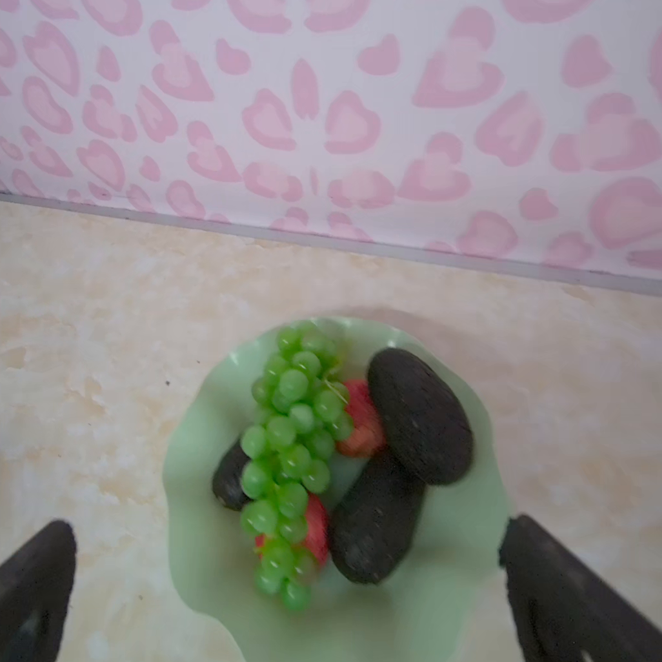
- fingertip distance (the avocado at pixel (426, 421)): 204 mm
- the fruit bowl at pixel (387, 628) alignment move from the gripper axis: right by 63 mm, down by 198 mm
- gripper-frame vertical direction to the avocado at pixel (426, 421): down
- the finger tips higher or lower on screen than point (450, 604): higher
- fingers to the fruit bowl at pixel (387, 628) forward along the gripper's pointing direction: 85 mm
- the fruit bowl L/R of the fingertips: right
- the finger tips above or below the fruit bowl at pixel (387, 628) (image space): above
